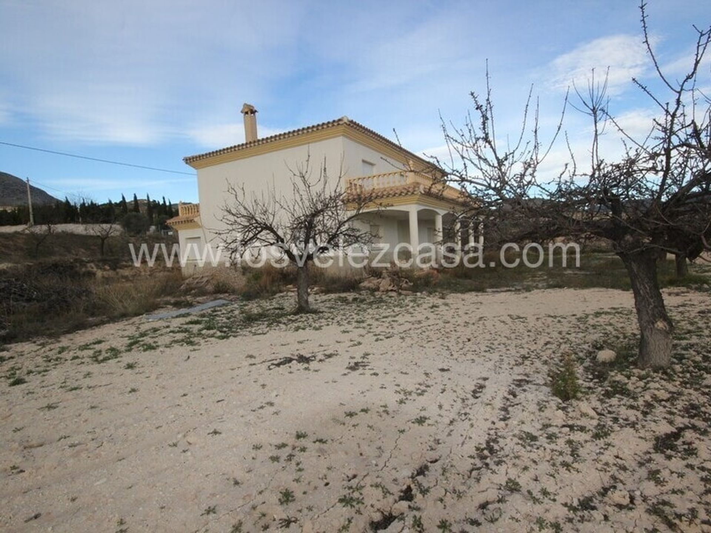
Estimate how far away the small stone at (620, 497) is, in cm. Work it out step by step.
Edges: (609, 497), (630, 497)
Real span ≈ 11.5 cm
Apparent span = 630 - 609 = 21 px
Focal length ≈ 390 px
Distance from the camera = focal length · real span / apparent span = 390 · 11.5 / 21 = 213.6 cm
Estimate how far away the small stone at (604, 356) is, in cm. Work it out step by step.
Edges: (596, 355), (616, 355)
Real span ≈ 21.5 cm
Apparent span = 616 - 596 = 20 px
Distance from the camera = focal length · real span / apparent span = 390 · 21.5 / 20 = 419.2 cm
